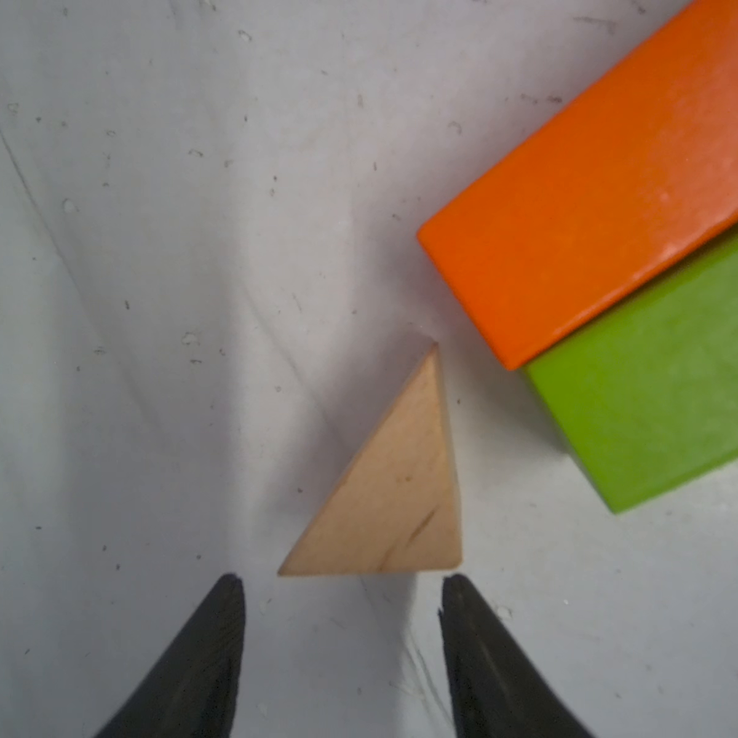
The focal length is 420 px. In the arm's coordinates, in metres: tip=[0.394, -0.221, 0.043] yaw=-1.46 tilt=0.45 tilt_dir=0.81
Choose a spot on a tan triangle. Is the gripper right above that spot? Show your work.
Tan triangle: at (384, 524)
Going straight down, the gripper lands at: (371, 544)
Offset right in the image ≈ 0.009 m
Offset up in the image ≈ 0.021 m
Image right, in the arm's axes = (cos(yaw), sin(yaw)) = (cos(-1.46), sin(-1.46)) = (0.111, -0.994)
Image up, in the arm's axes = (-sin(yaw), cos(yaw)) = (0.994, 0.111)
Move = offset right * image right + offset up * image up = 0.009 * (0.111, -0.994) + 0.021 * (0.994, 0.111) = (0.022, -0.007) m
Goal = tip + move = (0.394, -0.221) + (0.022, -0.007) = (0.416, -0.228) m
Distance to move = sqrt(0.022^2 + (-0.007)^2) = 0.023 m
Lined up (within 0.02 m)? 0.023 >= 0.02, so no
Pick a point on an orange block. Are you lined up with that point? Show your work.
Orange block: at (732, 103)
Going straight down, the gripper lands at: (371, 544)
Offset right in the image ≈ 0.061 m
Offset up in the image ≈ 0.090 m
Image right, in the arm's axes = (cos(yaw), sin(yaw)) = (cos(-1.46), sin(-1.46)) = (0.111, -0.994)
Image up, in the arm's axes = (-sin(yaw), cos(yaw)) = (0.994, 0.111)
Move = offset right * image right + offset up * image up = 0.061 * (0.111, -0.994) + 0.090 * (0.994, 0.111) = (0.096, -0.051) m
Goal = tip + move = (0.394, -0.221) + (0.096, -0.051) = (0.490, -0.272) m
Distance to move = sqrt(0.096^2 + (-0.051)^2) = 0.109 m
Lined up (within 0.02 m)? 0.109 >= 0.02, so no
